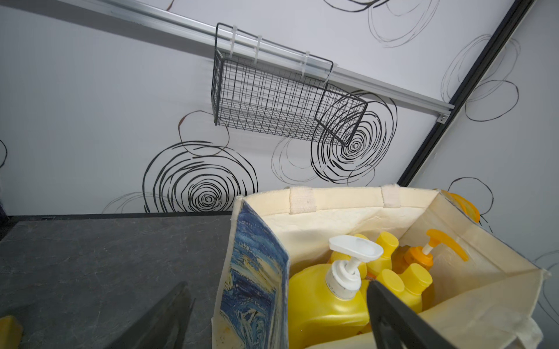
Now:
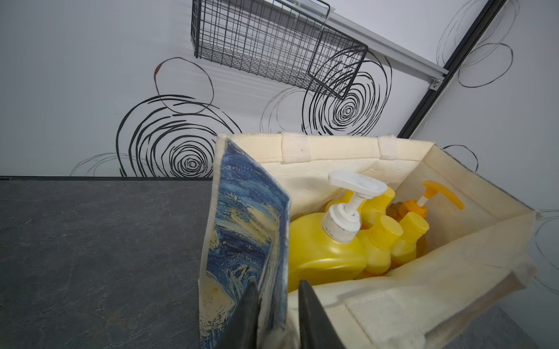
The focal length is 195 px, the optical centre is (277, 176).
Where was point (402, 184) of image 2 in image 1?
[410, 229]
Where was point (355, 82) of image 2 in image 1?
[362, 120]
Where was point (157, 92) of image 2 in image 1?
[180, 140]
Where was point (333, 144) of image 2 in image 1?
[337, 195]
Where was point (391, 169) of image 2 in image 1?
[396, 216]
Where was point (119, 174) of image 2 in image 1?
[143, 210]
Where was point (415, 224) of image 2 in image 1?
[418, 278]
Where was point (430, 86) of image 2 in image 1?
[437, 120]
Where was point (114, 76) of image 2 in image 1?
[145, 129]
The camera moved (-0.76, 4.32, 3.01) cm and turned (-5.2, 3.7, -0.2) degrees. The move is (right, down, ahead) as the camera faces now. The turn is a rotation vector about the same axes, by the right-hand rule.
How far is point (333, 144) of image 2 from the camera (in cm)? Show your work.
Match in image 1: (337, 195)
Lens distortion: small
Without the rotation = (337, 195) rotated by (5.2, -3.7, 0.2) degrees = (323, 177)
Shift in y = 177 − 144 = 33 px
Pixels from centre = 177 − 176 = 1 px
Depth = (focal length × move down − pixels from centre × move ahead) ÷ shift = (195 × 4.32 − 1 × 3.01) ÷ 33 = (842.4 − 3.01) ÷ 33 = 839.39 ÷ 33 = 25.4 cm
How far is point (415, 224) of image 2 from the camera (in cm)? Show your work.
Match in image 1: (418, 278)
Lens distortion: small, but non-square pixels can throw off triangulation
Depth by eye ≈ 24.0 cm
